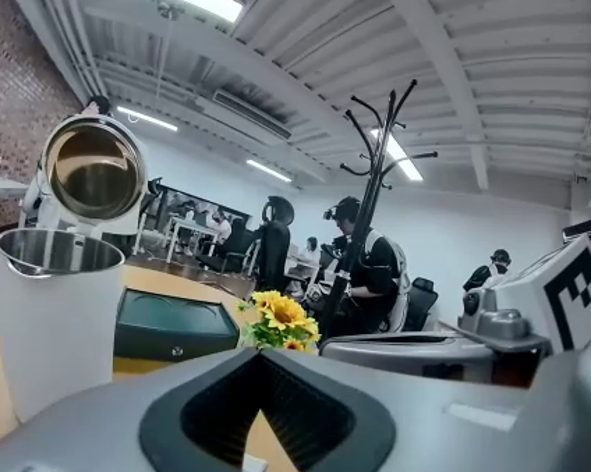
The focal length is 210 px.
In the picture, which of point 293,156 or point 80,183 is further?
point 293,156

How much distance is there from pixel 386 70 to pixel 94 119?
8.382 feet

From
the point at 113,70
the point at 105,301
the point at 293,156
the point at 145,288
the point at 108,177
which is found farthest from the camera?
the point at 293,156

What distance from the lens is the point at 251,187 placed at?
184.48 inches

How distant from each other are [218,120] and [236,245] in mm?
2203

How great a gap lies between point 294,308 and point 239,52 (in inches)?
101.46

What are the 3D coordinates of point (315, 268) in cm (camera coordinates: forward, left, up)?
(374.7, -36.5, -56.6)

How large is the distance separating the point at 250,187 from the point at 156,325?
15.154 ft

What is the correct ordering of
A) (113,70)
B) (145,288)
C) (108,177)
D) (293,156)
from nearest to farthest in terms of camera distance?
(108,177), (145,288), (113,70), (293,156)

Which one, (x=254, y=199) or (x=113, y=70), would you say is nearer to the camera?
(x=113, y=70)

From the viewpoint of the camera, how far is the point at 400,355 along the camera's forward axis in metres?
0.107

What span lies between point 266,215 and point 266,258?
27.8 cm

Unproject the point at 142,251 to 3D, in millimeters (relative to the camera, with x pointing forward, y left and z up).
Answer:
(2994, 2583, -250)

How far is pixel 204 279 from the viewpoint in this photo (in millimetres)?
3009

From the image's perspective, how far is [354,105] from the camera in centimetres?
250.7

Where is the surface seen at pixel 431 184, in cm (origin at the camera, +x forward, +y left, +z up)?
(317.7, -219.4, 82.3)

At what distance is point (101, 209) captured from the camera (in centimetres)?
18.5

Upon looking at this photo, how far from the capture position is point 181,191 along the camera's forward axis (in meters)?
3.914

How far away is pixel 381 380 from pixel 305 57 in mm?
2715

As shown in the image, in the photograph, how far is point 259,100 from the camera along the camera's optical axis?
9.343ft

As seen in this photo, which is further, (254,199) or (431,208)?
(254,199)

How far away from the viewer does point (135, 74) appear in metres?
2.102

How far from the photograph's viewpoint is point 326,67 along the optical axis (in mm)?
2004
